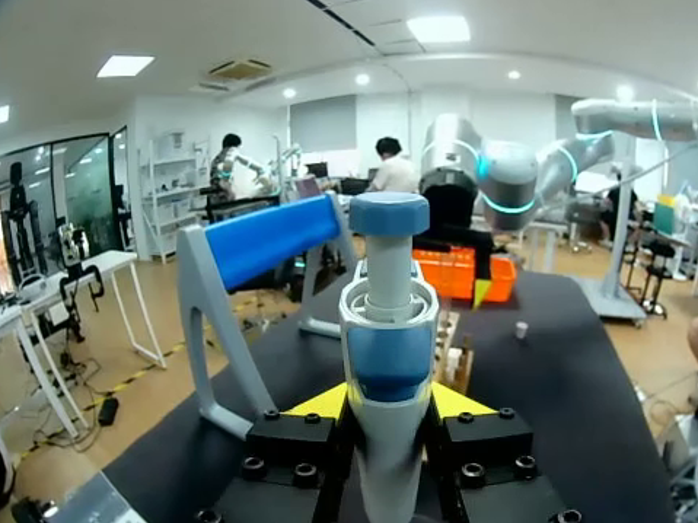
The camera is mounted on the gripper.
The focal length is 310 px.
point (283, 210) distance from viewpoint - 0.394 meters
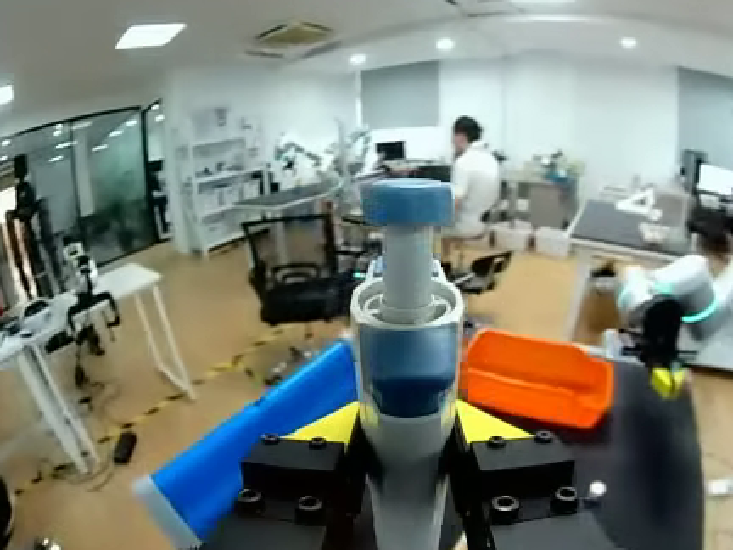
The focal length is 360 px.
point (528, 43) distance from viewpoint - 3.566 meters
